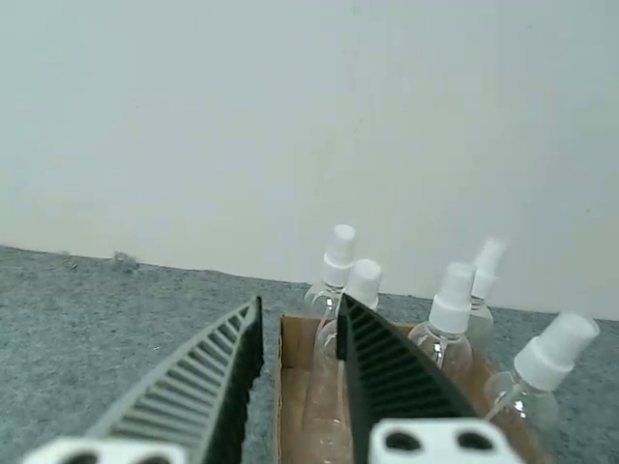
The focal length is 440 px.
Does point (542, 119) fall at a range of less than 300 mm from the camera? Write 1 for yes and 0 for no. 0
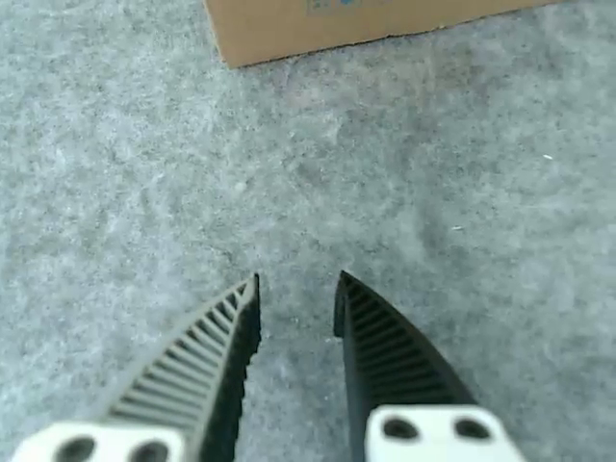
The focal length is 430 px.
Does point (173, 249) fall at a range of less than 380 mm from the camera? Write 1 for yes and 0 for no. 1
